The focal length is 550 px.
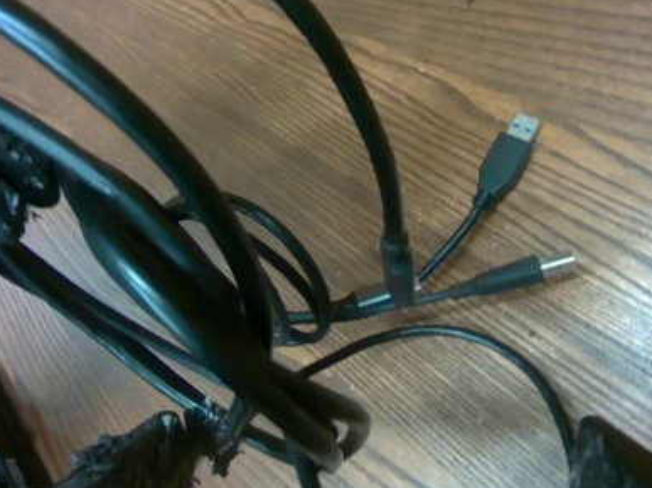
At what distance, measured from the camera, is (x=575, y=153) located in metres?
0.225

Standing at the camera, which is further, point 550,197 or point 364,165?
point 364,165

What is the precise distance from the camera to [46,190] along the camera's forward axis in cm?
12.2

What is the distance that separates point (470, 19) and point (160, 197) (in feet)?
0.802

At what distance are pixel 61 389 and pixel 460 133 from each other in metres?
0.349

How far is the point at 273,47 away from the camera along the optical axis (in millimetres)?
358

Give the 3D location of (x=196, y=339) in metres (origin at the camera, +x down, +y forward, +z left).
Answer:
(0.017, 0.101, 0.023)

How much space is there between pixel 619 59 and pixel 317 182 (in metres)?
0.165

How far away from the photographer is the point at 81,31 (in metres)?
0.523

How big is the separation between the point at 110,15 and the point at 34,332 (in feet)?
0.904

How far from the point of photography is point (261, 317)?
0.107m

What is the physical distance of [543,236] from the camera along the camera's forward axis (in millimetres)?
228

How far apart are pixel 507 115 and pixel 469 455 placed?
0.155 metres

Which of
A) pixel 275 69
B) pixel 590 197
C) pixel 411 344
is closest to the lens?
pixel 590 197

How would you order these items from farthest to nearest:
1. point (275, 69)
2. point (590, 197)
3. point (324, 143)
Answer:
point (275, 69) > point (324, 143) > point (590, 197)

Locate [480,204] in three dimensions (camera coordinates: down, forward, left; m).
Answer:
(-0.018, 0.242, -0.071)

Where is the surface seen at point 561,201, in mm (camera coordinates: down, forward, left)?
(-19, 225, -102)

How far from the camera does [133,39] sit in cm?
46.5

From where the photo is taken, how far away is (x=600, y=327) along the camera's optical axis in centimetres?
20.7

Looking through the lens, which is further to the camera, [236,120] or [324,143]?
[236,120]

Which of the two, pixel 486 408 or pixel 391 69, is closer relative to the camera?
pixel 486 408

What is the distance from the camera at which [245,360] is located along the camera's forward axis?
0.104 metres

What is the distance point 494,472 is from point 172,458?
0.178m
